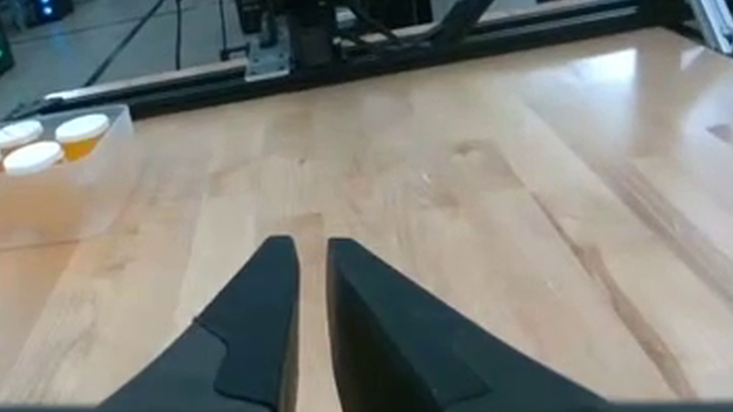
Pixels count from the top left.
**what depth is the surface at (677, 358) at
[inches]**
13.0

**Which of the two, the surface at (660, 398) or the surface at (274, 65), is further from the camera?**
surface at (274, 65)

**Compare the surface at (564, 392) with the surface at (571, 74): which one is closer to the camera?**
surface at (564, 392)

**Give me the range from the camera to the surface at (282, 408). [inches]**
2.8

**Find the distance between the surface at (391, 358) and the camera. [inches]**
2.9

